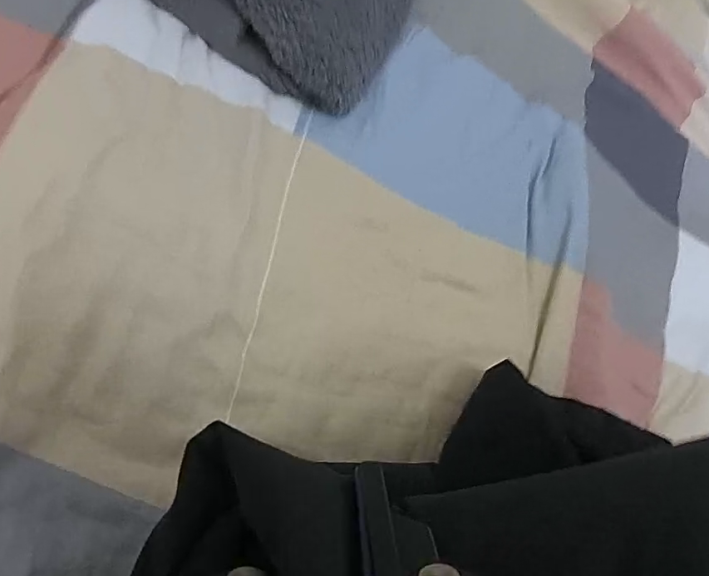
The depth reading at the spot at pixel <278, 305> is 11 in.
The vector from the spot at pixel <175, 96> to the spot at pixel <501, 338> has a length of 11 in.
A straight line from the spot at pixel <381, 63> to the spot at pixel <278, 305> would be 8 in long.
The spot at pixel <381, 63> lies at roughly 14 in from the camera.
